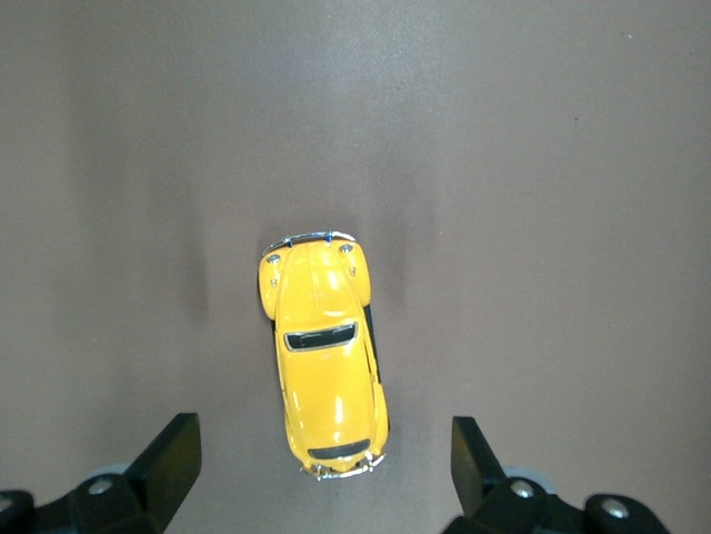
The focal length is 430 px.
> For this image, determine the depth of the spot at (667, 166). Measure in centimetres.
21.2 cm
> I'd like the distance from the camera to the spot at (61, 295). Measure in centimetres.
18.9 cm
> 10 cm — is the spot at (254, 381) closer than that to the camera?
No
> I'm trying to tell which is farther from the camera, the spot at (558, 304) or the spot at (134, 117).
The spot at (558, 304)
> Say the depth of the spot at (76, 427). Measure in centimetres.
19.6 cm
